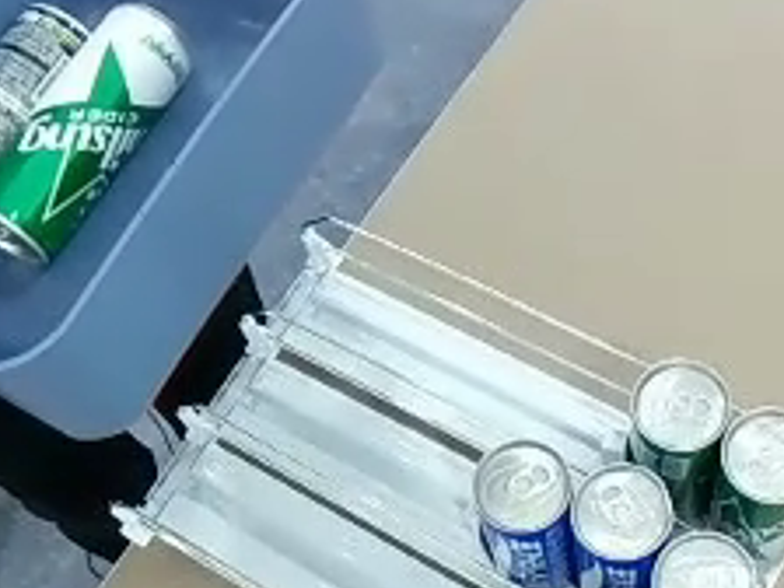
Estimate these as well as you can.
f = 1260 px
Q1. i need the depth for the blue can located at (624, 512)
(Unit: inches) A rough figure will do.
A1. 24 in

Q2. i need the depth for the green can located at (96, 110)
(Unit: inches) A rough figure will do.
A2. 23 in

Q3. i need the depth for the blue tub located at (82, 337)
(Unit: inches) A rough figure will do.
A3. 20 in

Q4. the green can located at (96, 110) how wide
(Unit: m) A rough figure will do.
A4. 0.05 m

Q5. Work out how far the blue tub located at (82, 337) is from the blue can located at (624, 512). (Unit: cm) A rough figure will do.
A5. 28 cm

